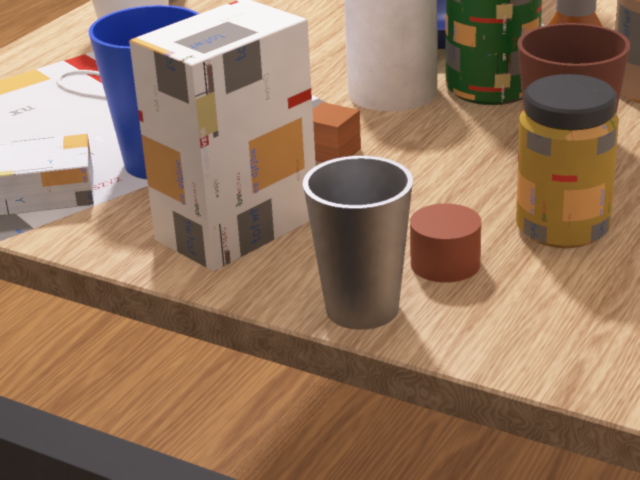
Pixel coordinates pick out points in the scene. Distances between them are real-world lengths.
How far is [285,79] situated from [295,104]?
0.89 inches

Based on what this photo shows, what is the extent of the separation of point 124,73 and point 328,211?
257 millimetres

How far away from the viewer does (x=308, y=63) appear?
0.894m

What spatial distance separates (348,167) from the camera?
832mm

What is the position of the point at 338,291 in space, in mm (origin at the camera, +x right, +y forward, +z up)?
(12, 818, -32)

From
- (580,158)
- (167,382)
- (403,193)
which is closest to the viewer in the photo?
(403,193)

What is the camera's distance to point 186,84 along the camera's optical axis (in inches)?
32.80

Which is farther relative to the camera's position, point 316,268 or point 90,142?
point 90,142

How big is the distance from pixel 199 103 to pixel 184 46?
1.61 inches

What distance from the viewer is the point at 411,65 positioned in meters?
1.089

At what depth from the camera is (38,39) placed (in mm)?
1286

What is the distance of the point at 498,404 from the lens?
77.4 centimetres

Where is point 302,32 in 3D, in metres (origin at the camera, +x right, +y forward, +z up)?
(-0.012, 0.880, 0.139)

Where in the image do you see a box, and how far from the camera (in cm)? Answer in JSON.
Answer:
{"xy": [226, 129], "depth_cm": 86.1}

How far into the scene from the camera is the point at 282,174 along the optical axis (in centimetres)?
91.4

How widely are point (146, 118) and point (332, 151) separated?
18.7 centimetres

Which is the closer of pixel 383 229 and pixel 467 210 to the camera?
pixel 383 229

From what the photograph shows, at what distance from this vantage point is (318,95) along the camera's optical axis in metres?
1.142

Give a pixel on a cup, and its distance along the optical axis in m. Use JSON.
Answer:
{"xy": [359, 236], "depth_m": 0.787}
